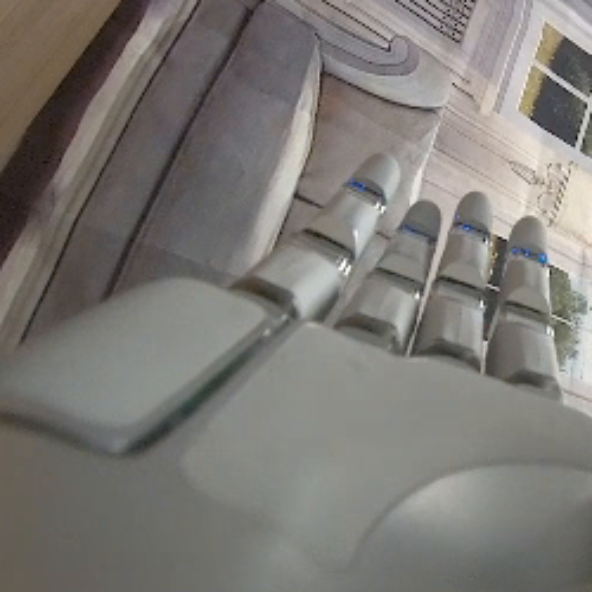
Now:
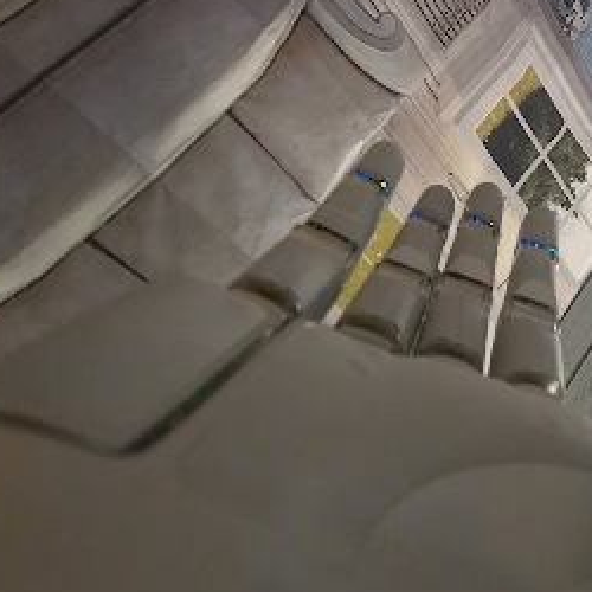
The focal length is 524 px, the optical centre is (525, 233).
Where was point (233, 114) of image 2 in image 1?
[300, 196]
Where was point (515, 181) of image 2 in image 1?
[573, 140]
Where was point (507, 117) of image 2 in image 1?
[543, 82]
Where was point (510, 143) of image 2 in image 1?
[555, 106]
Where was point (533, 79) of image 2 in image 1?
[553, 34]
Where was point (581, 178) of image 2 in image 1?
out of view
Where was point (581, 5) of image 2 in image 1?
out of view
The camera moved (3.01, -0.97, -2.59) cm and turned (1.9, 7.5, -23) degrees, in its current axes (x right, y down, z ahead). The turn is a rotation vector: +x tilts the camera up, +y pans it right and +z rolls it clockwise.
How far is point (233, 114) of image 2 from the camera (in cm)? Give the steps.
In image 1: (300, 196)
Lens distortion: small, but non-square pixels can throw off triangulation
Depth ≈ 60.9 cm
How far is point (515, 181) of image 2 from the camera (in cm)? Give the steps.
In image 1: (573, 140)
Lens distortion: small, but non-square pixels can throw off triangulation
Depth ≈ 91.5 cm
